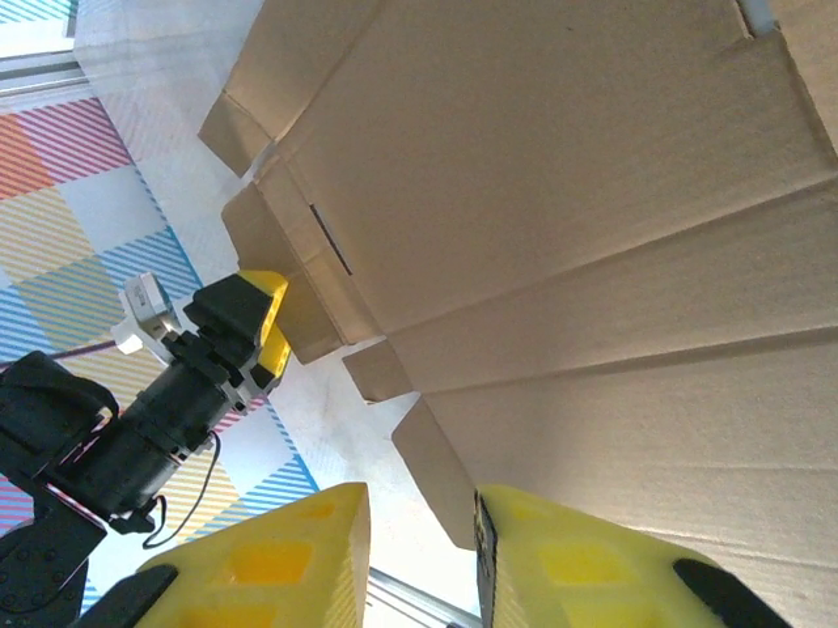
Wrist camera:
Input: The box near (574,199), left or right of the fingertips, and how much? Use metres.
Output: For the box near (574,199): 0.069 metres right.
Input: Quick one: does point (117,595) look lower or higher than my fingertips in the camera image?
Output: In the camera image, point (117,595) appears lower than the fingertips.
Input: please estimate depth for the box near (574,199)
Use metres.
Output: Estimated at 0.228 metres.
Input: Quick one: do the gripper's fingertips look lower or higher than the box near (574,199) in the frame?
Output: The gripper's fingertips are lower in the frame.
